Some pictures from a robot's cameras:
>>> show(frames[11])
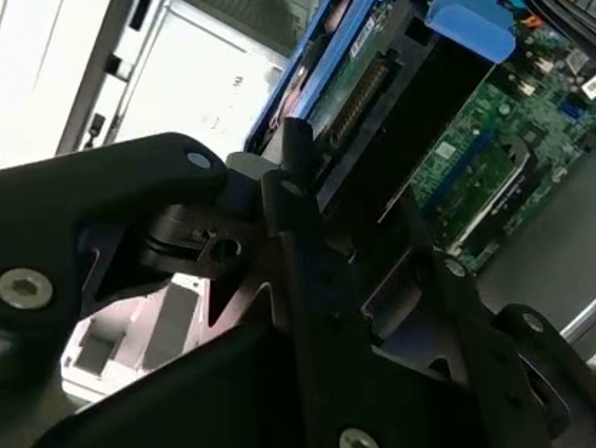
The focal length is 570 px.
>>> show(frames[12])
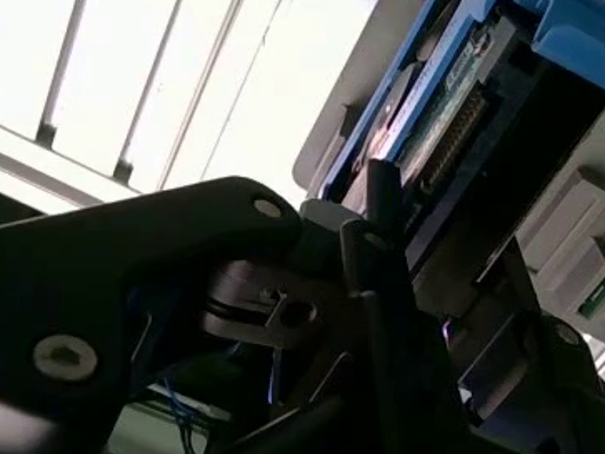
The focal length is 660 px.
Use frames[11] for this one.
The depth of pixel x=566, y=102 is forty-four centimetres.
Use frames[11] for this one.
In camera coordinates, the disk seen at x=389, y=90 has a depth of thirteen centimetres.
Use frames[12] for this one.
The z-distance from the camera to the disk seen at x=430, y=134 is fifteen centimetres.
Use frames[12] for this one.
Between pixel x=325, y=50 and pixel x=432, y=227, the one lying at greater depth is pixel x=325, y=50.
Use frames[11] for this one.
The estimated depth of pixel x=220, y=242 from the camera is eleven centimetres.
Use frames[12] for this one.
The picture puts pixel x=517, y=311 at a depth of thirteen centimetres.
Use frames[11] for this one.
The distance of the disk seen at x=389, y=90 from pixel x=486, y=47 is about two centimetres.
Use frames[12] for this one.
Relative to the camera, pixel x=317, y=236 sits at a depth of twelve centimetres.
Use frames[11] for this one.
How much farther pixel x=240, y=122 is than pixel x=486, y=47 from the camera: twenty centimetres.
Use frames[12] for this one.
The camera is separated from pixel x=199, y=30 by thirty-one centimetres.
